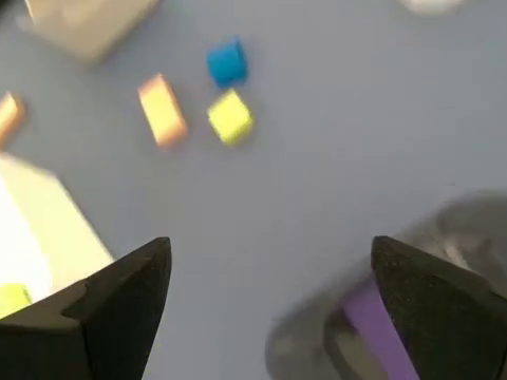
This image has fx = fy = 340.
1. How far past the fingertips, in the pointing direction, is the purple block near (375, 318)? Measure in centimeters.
~7.3 cm
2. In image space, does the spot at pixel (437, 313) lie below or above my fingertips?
below
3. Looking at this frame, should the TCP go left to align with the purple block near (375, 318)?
no
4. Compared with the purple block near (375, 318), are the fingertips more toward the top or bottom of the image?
top
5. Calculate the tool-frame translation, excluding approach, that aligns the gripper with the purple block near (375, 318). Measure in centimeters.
7.4 cm right; 9.1 cm down
